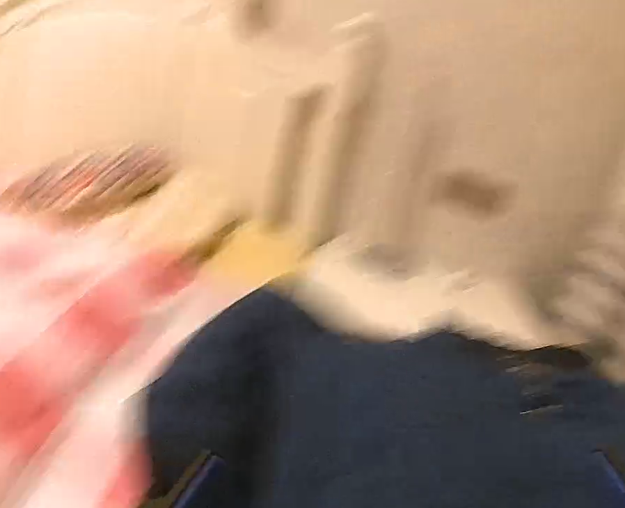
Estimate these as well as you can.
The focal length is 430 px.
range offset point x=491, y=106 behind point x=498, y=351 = 53.3 cm
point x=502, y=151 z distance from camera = 93.5 cm
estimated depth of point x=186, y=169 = 100.2 cm
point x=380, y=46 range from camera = 90.2 cm
